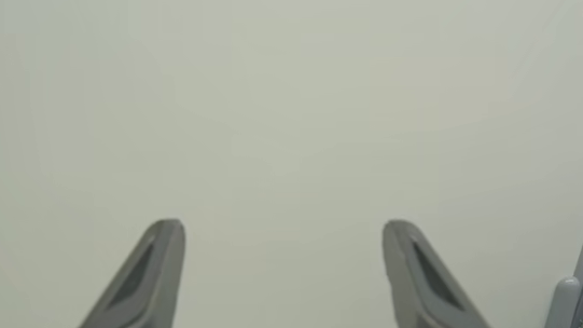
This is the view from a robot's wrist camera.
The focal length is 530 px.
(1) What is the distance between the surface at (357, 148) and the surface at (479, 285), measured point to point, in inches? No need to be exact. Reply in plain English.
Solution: Just about 12 inches.
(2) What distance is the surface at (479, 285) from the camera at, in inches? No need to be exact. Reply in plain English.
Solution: That's 32 inches.
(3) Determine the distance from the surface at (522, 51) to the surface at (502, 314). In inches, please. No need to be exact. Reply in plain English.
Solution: approx 16 inches
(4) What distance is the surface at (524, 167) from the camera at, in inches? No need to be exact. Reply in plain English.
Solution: It's roughly 30 inches from the lens.
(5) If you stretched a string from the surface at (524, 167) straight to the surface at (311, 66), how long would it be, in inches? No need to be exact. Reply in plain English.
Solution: Roughly 14 inches.
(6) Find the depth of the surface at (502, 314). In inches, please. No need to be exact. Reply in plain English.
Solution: Approximately 33 inches.
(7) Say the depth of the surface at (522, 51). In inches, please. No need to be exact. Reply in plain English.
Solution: Roughly 28 inches.
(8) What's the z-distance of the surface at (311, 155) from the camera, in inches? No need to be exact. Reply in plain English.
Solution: Maybe 28 inches.
